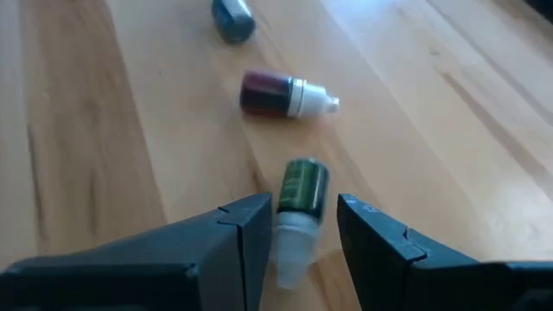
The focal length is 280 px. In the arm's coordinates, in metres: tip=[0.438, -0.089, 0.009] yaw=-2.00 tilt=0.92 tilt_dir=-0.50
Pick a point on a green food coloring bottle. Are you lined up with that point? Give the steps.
Green food coloring bottle: at (303, 192)
Going straight down, the gripper lands at: (309, 203)
Error right in the picture ≈ -0.003 m
Error up in the picture ≈ 0.003 m
Picture right, in the arm's axes = (cos(yaw), sin(yaw)) = (cos(-2.00), sin(-2.00)) = (-0.416, -0.909)
Picture up, in the arm's axes = (-sin(yaw), cos(yaw)) = (0.909, -0.416)
Move = error right · picture right + error up · picture up = -0.003 · (-0.416, -0.909) + 0.003 · (0.909, -0.416) = (0.004, 0.001) m
New position = tip + move = (0.438, -0.089) + (0.004, 0.001) = (0.442, -0.088) m
Distance to move = √(0.004² + 0.001²) = 0.004 m
Lined up (within 0.02 m)? 0.004 < 0.02, so yes
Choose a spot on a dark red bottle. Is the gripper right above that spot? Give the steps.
Dark red bottle: at (275, 93)
Going straight down, the gripper lands at: (309, 203)
Error right in the picture ≈ -0.015 m
Error up in the picture ≈ 0.052 m
Picture right, in the arm's axes = (cos(yaw), sin(yaw)) = (cos(-2.00), sin(-2.00)) = (-0.416, -0.909)
Picture up, in the arm's axes = (-sin(yaw), cos(yaw)) = (0.909, -0.416)
Move = error right · picture right + error up · picture up = -0.015 · (-0.416, -0.909) + 0.052 · (0.909, -0.416) = (0.054, -0.008) m
New position = tip + move = (0.438, -0.089) + (0.054, -0.008) = (0.492, -0.097) m
Distance to move = √(0.054² + (-0.008)²) = 0.055 m
Lined up (within 0.02 m)? 0.055 ≥ 0.02, so no
